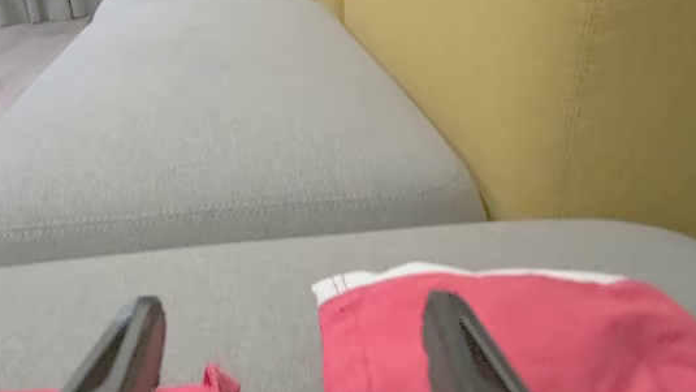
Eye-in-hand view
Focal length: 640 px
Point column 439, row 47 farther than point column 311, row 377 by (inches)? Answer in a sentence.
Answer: Point column 439, row 47 is 20.8 inches farther back.
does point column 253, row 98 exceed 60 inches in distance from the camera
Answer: no
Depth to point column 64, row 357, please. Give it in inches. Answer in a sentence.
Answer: That's 11.7 inches.
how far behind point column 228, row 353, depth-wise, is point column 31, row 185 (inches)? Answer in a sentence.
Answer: It's 10.5 inches deeper.
